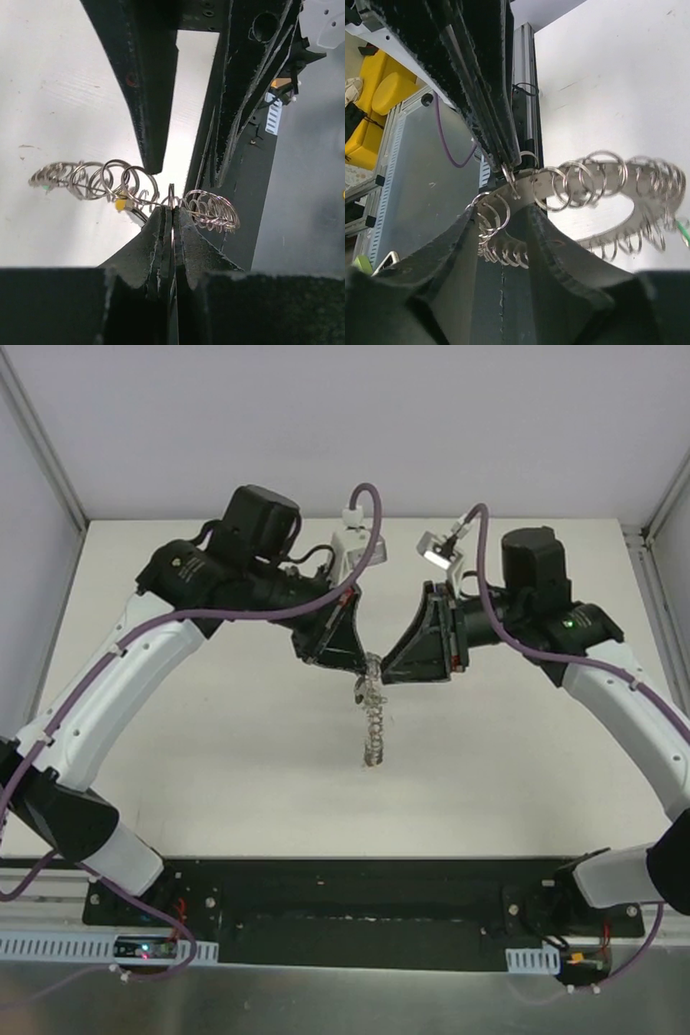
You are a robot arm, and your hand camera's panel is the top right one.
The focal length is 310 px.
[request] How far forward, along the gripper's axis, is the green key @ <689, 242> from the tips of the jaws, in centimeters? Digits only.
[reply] 8.3
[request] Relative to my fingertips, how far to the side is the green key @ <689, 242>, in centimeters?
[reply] 21.1 right
